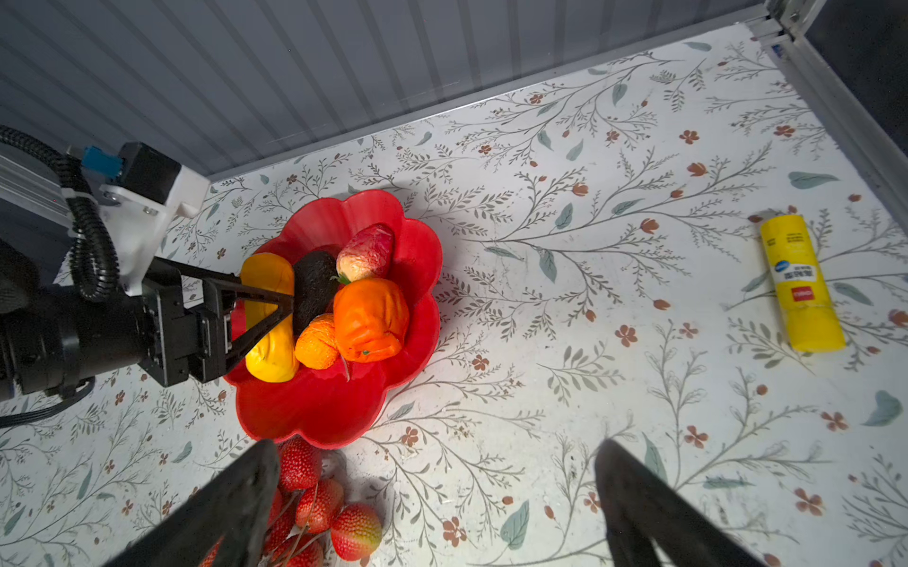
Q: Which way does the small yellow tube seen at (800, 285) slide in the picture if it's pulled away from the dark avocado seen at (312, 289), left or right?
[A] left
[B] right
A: B
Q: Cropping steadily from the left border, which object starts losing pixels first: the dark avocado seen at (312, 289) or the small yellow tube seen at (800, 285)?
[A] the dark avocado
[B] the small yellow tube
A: A
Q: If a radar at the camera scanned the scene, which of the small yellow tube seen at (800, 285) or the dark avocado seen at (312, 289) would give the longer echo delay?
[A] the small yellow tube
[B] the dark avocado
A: B
